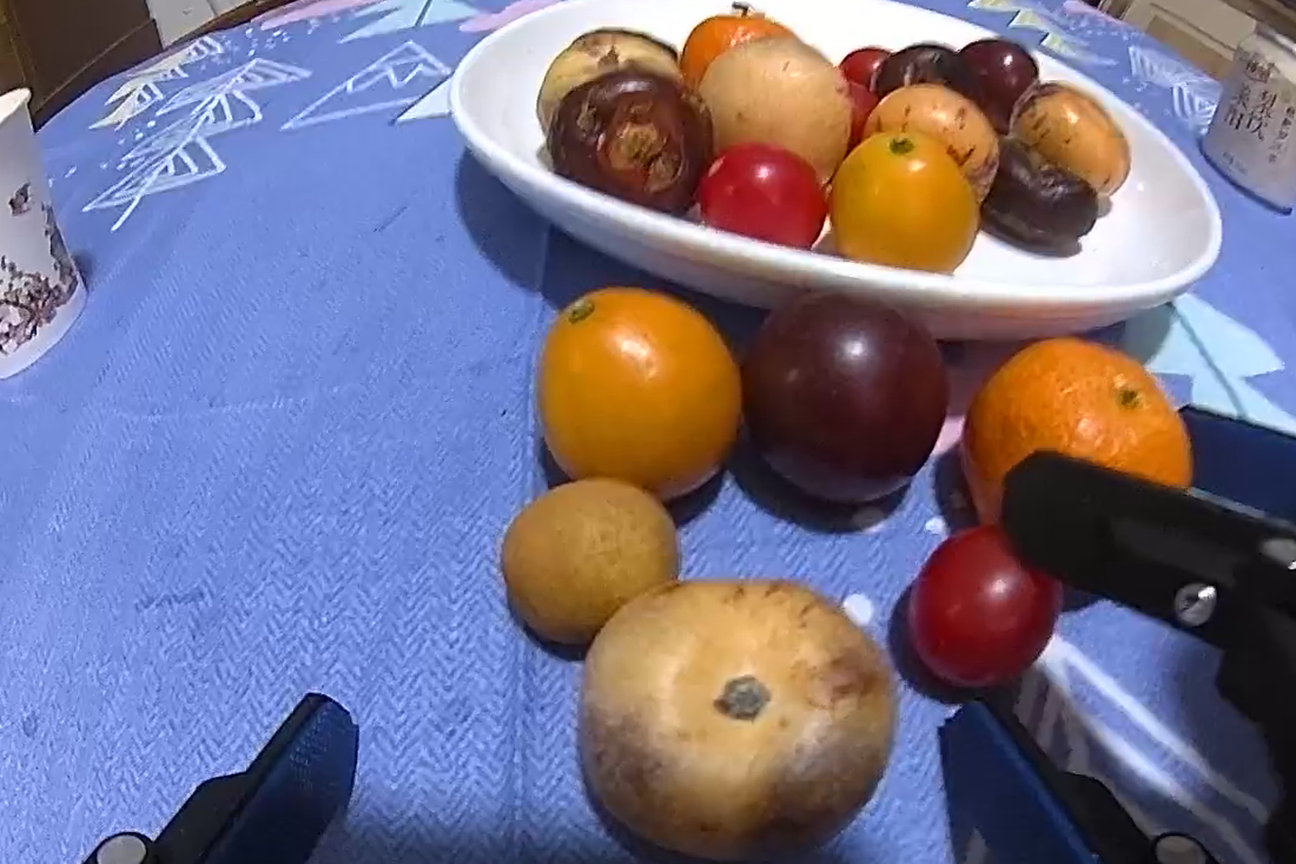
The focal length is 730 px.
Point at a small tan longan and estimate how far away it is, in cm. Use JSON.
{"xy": [588, 558], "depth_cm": 10.8}
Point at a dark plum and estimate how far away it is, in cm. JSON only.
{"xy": [845, 396], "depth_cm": 11.9}
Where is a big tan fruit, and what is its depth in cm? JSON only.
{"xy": [739, 720], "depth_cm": 9.0}
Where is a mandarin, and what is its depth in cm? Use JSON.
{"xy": [1075, 414], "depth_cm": 11.0}
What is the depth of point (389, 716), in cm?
11.6
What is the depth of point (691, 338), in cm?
12.2
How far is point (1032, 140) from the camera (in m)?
0.193
